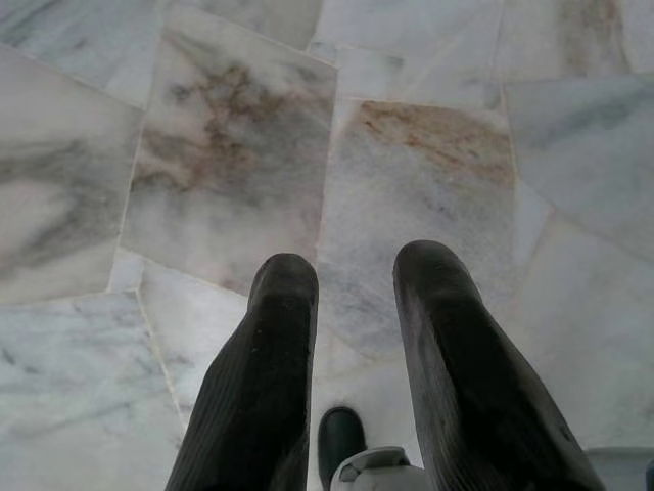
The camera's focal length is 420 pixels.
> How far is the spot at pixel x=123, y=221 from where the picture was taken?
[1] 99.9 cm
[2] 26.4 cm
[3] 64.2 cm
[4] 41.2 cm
3
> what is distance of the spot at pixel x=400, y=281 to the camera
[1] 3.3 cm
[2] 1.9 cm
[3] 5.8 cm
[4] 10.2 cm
4
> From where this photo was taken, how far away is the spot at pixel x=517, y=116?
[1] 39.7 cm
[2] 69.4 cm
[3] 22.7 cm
2
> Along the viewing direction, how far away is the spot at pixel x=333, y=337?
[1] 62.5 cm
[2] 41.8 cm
1
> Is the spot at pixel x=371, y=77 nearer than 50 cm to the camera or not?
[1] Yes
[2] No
2
